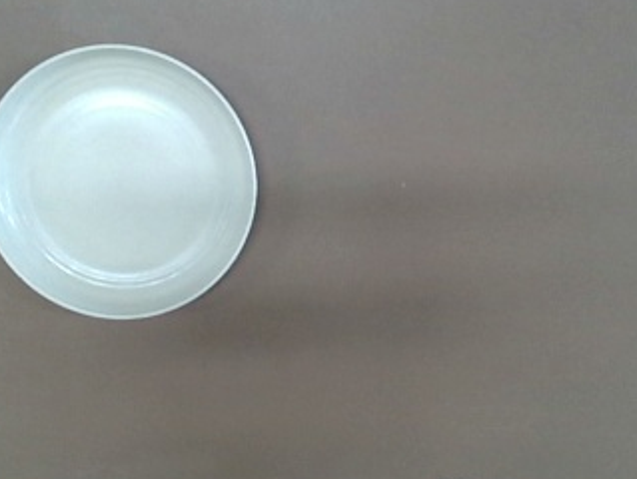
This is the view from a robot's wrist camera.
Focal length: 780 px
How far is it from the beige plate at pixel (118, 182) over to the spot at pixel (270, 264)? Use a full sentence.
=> distance from the beige plate at pixel (118, 182) to the spot at pixel (270, 264) is roughly 12.9 centimetres
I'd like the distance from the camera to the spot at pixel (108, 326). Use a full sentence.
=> From the look of it, the spot at pixel (108, 326) is 58.9 centimetres from the camera.
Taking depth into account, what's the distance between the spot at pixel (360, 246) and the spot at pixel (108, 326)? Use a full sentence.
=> Measured in 3D, the distance from the spot at pixel (360, 246) to the spot at pixel (108, 326) is 20.2 centimetres.
